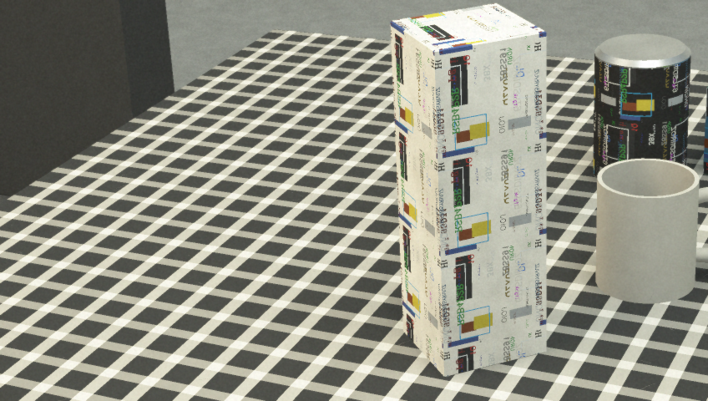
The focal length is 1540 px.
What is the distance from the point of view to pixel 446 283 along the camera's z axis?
949 mm

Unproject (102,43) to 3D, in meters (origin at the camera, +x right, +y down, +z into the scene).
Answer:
(-0.474, -0.296, 2.905)

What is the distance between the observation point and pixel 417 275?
986mm

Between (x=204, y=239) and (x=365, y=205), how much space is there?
0.132 m

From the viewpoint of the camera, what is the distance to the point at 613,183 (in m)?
1.078

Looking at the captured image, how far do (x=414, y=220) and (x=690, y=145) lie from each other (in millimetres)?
417

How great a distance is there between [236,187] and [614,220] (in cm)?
35.7

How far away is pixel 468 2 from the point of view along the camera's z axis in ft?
13.910

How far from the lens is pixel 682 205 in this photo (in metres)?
1.027

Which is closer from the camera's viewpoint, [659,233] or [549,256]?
[659,233]

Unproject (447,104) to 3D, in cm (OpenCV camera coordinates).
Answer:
(5.5, -5.6, 90.3)

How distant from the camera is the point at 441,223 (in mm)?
932

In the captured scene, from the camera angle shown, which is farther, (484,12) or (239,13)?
(239,13)

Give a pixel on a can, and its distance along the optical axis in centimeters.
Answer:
(640, 99), 118.3 centimeters

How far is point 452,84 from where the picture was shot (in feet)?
2.951

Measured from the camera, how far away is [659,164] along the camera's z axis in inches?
42.39

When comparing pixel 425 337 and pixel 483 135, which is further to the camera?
pixel 425 337

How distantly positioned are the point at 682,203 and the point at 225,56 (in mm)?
2969
